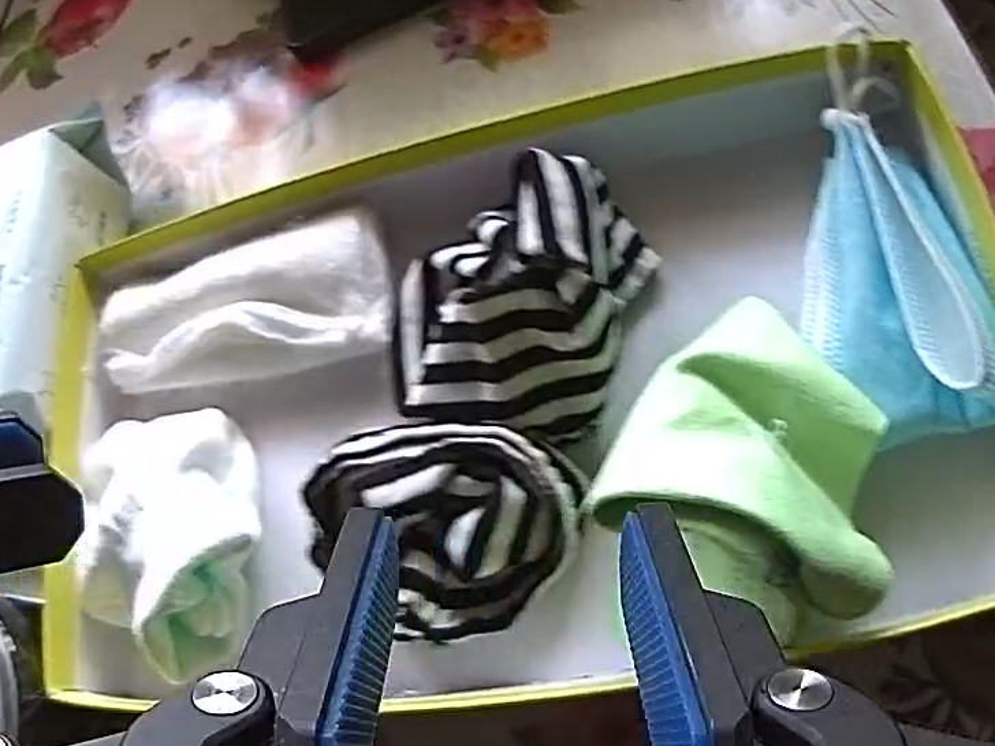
Would it be wrong to say the part of the green cloth @ x=751, y=466 is in the right half of the picture?
[1] yes
[2] no
-> 2
If a finger tracing straight across the picture must touch the white sock @ x=170, y=534 before the blue face mask, does it start from the left or right?
[1] left
[2] right
-> 1
Suppose the picture is rotated 270 degrees clockwise. Is the rolled white towel @ x=245, y=302 then in the bottom or top half?
[1] bottom
[2] top
-> 1
If the image were flipped only top to bottom, which side of the blue face mask would the white sock @ x=170, y=534 be on, right or left?
[1] left
[2] right
-> 1
Suppose two copies of the rolled white towel @ x=245, y=302 slid sideways at the same speed in opposite directions. Which way, right or left, is the one that exits the photo last going?
[1] left
[2] right
-> 2
To move the green cloth @ x=751, y=466 toward the middle of the image, do I slide it right or left?
[1] right
[2] left
-> 2
